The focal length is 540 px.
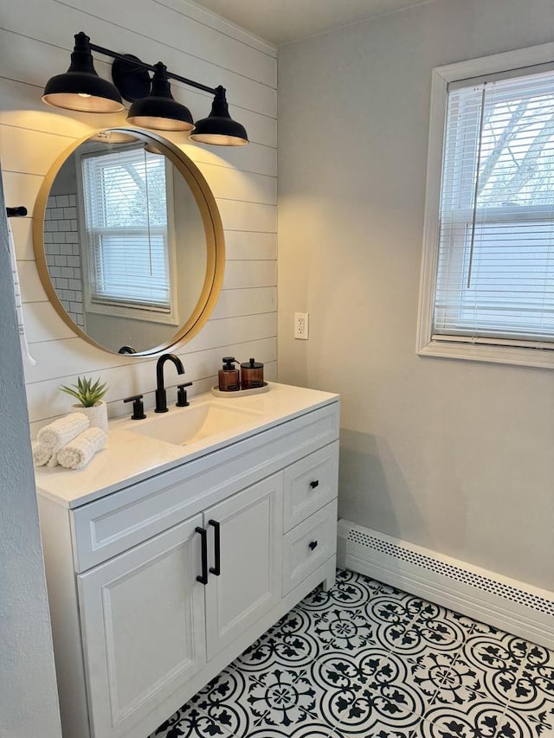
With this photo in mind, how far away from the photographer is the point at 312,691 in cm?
182

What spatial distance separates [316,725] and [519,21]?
2419 millimetres

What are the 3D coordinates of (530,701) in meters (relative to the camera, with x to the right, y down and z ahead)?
(0.84, 1.11, 1.79)

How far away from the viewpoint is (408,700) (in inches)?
70.4

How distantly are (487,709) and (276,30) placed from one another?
104 inches

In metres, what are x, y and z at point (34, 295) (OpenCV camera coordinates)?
(-0.73, -0.22, 1.62)

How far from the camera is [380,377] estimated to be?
2.35 meters

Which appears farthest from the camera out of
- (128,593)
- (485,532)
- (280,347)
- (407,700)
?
(280,347)

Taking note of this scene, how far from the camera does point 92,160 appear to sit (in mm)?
1722

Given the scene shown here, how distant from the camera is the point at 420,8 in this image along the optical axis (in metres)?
2.00

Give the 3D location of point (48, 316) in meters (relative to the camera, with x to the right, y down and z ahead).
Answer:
(-0.71, -0.16, 1.66)

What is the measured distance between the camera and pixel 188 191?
6.84 feet

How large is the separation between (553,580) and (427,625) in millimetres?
515

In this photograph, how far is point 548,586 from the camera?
6.76 feet

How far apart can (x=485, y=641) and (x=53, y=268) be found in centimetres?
206

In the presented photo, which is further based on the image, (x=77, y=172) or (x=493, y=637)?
(x=493, y=637)

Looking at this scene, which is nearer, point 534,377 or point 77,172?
point 77,172

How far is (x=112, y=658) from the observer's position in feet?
4.66

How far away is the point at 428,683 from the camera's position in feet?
6.10

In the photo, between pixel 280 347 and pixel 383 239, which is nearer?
pixel 383 239

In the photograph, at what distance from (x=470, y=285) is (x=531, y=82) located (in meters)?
0.71

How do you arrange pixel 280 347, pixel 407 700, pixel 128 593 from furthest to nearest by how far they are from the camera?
pixel 280 347 → pixel 407 700 → pixel 128 593

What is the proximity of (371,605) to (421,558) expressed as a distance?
290mm
